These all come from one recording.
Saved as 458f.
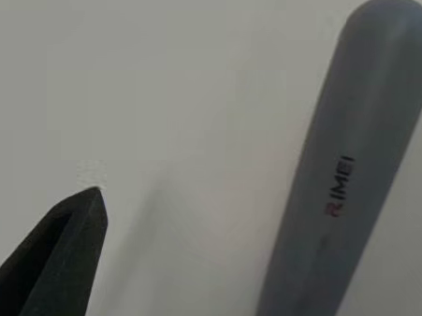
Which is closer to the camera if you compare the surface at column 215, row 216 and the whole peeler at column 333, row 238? whole peeler at column 333, row 238
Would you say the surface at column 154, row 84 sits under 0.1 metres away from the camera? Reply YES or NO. NO
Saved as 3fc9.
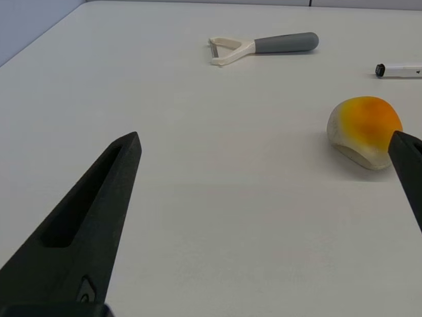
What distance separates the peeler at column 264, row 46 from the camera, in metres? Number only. 0.412
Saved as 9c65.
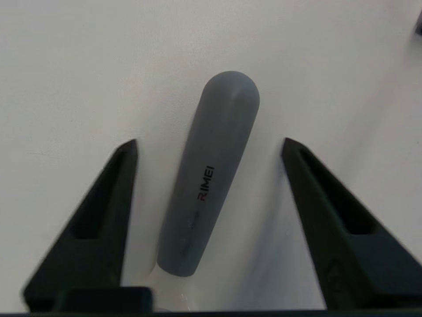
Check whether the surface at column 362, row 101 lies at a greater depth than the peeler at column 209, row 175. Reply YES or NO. YES
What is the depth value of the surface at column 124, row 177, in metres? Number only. 0.097
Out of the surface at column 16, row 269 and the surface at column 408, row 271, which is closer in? surface at column 408, row 271
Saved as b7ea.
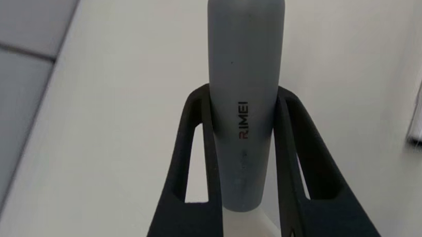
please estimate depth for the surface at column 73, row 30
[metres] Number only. 0.271
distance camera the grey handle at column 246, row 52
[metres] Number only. 0.098
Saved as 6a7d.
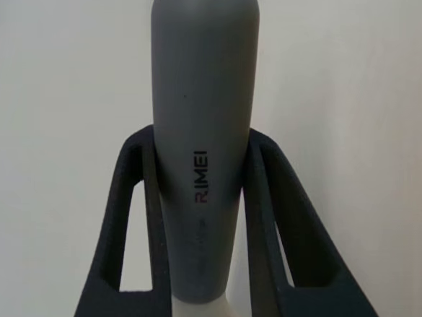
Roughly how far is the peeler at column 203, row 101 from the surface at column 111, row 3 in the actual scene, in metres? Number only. 0.191
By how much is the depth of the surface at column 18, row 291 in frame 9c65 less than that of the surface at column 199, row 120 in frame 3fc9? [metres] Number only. 0.191
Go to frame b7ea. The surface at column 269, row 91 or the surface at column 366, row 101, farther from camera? surface at column 366, row 101
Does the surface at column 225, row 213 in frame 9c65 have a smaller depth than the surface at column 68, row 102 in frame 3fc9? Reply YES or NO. YES
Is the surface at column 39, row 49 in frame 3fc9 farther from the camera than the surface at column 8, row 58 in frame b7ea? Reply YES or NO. YES
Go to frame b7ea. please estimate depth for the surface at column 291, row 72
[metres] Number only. 0.225
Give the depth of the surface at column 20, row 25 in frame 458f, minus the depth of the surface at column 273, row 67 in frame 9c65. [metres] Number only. 0.041
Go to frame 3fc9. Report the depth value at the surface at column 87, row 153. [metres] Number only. 0.286
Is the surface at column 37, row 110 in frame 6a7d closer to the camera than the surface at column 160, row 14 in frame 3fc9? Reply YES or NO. YES
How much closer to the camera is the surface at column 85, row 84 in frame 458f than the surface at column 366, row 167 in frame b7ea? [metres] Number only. 0.045
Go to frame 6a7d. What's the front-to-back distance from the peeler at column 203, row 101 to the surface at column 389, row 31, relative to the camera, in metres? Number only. 0.109
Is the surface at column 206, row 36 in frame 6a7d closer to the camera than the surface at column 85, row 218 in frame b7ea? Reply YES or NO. YES
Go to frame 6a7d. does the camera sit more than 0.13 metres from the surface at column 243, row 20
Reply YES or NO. NO
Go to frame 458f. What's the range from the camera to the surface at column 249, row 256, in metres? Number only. 0.155
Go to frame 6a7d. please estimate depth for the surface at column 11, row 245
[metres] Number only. 0.236
